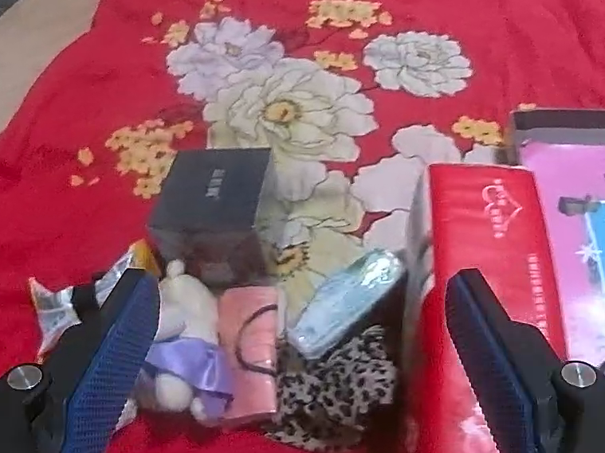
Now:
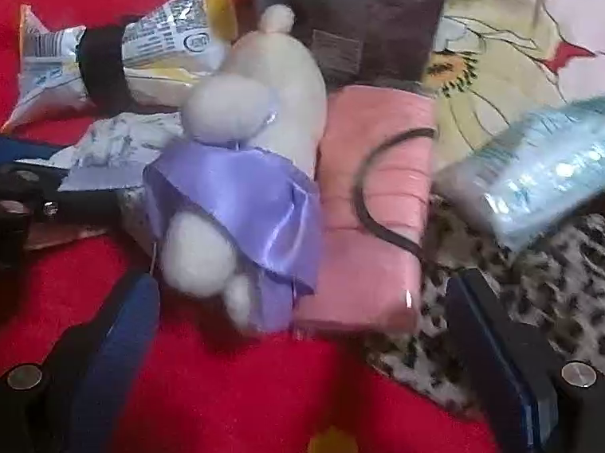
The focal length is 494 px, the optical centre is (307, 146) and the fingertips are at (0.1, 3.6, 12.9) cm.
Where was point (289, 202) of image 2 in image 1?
[208, 358]
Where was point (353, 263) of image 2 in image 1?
[245, 383]
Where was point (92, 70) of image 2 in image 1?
[82, 310]
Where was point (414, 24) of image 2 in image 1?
[248, 247]
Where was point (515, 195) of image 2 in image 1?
[307, 332]
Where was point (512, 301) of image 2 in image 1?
[322, 385]
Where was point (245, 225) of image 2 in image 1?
[190, 373]
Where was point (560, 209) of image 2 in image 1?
[336, 332]
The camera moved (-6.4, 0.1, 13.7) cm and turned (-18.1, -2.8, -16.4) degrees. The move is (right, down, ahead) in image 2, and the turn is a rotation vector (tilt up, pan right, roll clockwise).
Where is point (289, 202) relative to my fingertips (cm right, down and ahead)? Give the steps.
In image 1: (208, 358)
Lens distortion: too large to triangulate
Depth by eye ~ 12.6 cm
Right of the camera = (x - centre x) * depth / focal length = (289 - 307) * 12.6 / 494 = -0.5 cm
Down from the camera = (y - centre y) * depth / focal length = (202 - 146) * 12.6 / 494 = 1.4 cm
From the fingertips = (right, down, depth) - fingertips = (-0.5, 1.4, 12.6) - (0.1, 3.6, 12.9) = (-0.6, -2.2, -0.3) cm
Between the fingers? no
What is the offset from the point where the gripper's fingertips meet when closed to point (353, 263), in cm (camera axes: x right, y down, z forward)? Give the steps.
In image 1: (245, 383)
Lens distortion: too large to triangulate
Depth by eye ~ 14.7 cm
Right of the camera = (x - centre x) * depth / focal length = (353 - 307) * 14.7 / 494 = 1.4 cm
Down from the camera = (y - centre y) * depth / focal length = (263 - 146) * 14.7 / 494 = 3.5 cm
From the fingertips = (right, down, depth) - fingertips = (1.4, 3.5, 14.7) - (0.1, 3.6, 12.9) = (1.3, -0.1, 1.8) cm
Between the fingers? no
